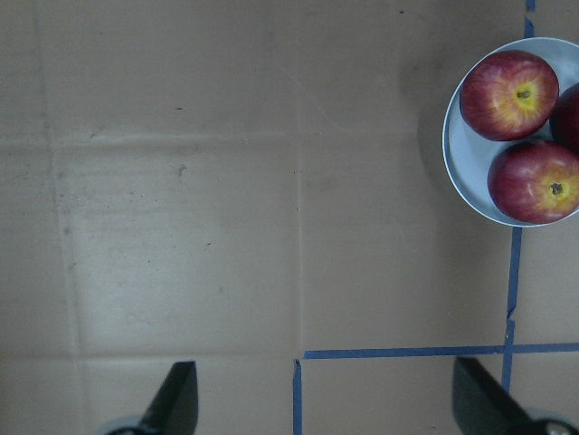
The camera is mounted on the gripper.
Is the apple at [509, 92] still farther away than 0.29 meters along the line the tool tip is pointing?
A. No B. Yes
A
The plate at [469, 154] relative to the end effector axis, up/down, as seen from the wrist camera?
A. down 0.09 meters B. up 0.09 meters
B
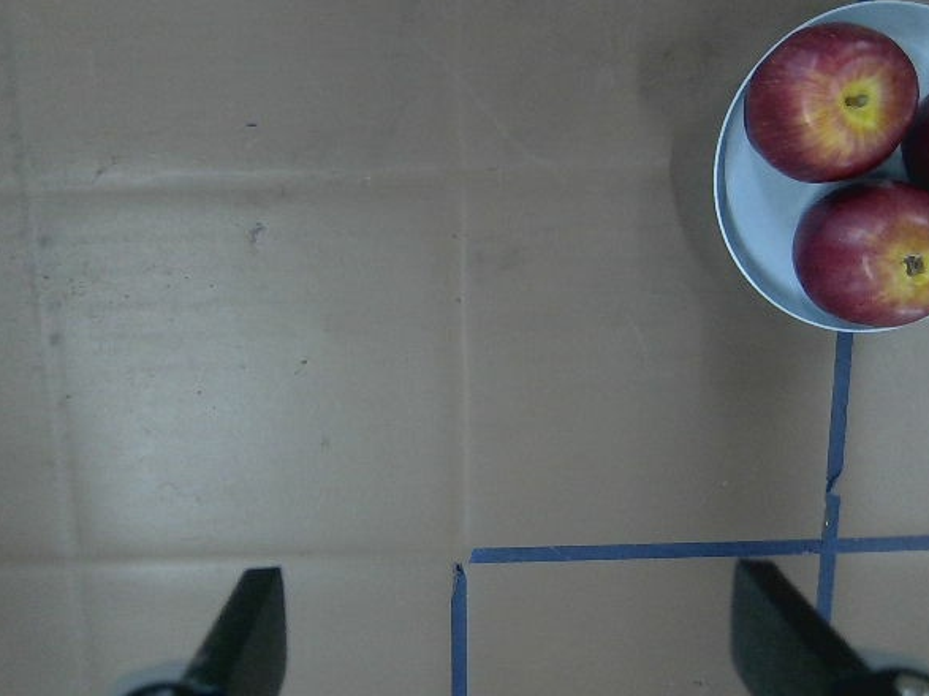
Is the apple at [831, 98] still farther away than 0.3 meters along the line the tool tip is pointing?
A. No B. Yes
A
The plate at [760, 204] relative to the end effector axis, up/down, as seen from the wrist camera?
A. up 0.10 meters B. down 0.10 meters
A
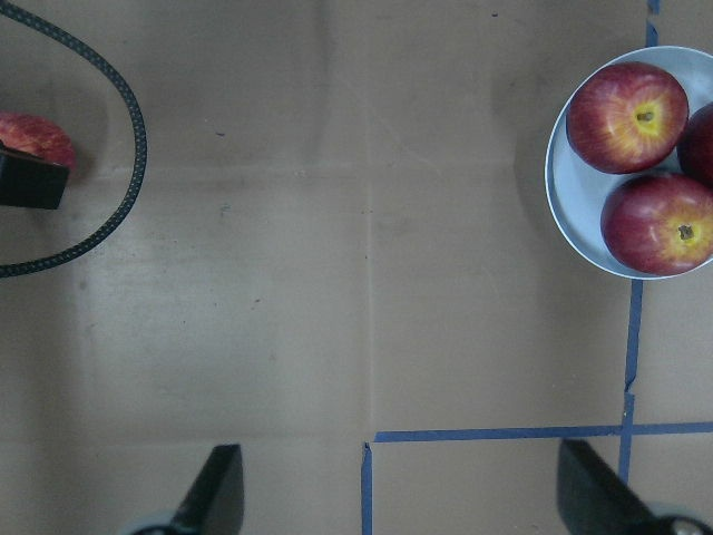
Is the apple at [627, 114] still farther away than 0.085 meters along the line the tool tip is pointing?
A. Yes B. No
A
The apple at [627, 114] relative to the end effector axis, up/down, as seen from the wrist camera?
A. down 0.14 meters B. up 0.14 meters
B
